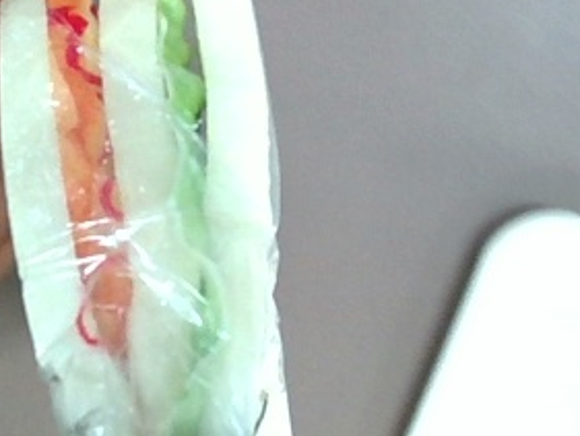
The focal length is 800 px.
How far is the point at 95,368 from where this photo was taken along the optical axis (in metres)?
0.11

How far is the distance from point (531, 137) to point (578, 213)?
0.148 ft

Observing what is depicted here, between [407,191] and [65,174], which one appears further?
[407,191]

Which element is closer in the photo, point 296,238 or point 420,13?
point 420,13

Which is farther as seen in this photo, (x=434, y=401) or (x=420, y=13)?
(x=434, y=401)

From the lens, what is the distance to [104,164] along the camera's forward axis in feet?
0.40

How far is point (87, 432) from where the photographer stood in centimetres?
11.1

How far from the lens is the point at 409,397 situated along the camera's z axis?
42.6 cm

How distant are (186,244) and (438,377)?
12.58 inches

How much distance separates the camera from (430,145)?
389 millimetres

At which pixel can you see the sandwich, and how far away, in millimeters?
(139, 267), 118 millimeters

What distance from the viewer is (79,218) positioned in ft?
0.39

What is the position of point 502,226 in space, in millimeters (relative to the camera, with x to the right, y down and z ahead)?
(103, 3, 398)

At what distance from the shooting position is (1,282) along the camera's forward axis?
0.41 m

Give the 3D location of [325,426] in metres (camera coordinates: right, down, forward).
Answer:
(0.018, 0.108, 0.431)

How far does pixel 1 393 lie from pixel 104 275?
0.34m

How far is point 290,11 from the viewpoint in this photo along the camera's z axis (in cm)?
37.0

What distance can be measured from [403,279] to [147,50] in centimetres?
29.7
